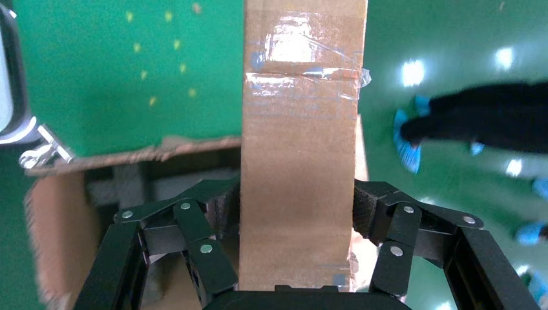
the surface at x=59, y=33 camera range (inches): 19.8
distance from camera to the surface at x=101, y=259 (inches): 3.2
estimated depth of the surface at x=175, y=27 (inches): 21.8
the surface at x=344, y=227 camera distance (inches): 5.0
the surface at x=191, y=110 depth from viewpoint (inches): 22.5
